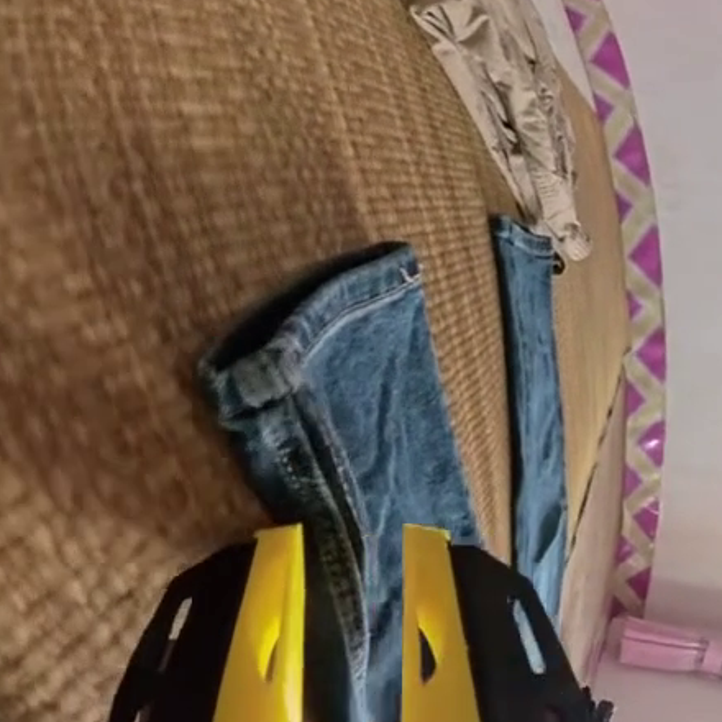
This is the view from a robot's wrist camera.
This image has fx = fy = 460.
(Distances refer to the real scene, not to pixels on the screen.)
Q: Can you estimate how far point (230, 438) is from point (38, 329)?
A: 7.5 cm.
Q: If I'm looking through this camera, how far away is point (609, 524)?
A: 148.4 cm.
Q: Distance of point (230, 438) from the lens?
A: 15.9 cm.
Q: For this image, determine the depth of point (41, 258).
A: 11.5 cm.
